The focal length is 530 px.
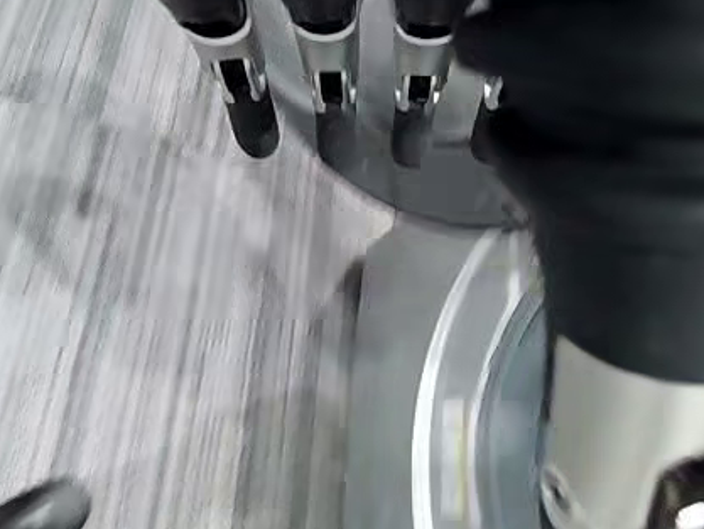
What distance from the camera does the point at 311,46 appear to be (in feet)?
0.496

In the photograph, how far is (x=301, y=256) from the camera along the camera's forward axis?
2.336 feet

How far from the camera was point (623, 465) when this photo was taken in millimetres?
80

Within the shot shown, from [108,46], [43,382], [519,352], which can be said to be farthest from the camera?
[108,46]

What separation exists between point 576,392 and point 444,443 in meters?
0.398

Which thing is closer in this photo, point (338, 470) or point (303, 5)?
point (303, 5)

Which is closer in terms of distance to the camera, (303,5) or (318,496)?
(303,5)

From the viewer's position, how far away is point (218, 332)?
64.1cm

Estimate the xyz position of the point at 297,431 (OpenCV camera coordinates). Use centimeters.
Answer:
(-6.3, 19.9, 63.5)

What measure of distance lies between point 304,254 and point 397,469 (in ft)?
0.978

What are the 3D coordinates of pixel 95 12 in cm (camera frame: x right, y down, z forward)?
(-32.3, -32.0, 71.3)

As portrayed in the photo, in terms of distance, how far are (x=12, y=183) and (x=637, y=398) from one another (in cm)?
68.6

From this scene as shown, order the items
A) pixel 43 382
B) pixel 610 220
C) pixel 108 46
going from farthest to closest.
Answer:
1. pixel 108 46
2. pixel 43 382
3. pixel 610 220

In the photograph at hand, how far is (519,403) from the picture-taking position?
38.1cm

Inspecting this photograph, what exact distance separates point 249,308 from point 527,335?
1.245 feet

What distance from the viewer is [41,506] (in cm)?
52.2

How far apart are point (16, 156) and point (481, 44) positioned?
0.686 meters

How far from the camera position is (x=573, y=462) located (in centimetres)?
8.9

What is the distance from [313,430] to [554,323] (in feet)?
1.967

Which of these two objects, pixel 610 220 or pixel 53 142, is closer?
pixel 610 220

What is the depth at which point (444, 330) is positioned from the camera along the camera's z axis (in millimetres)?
507

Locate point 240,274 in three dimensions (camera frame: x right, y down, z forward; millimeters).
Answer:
(-137, 13, 673)

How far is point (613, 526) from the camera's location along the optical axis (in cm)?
9.1
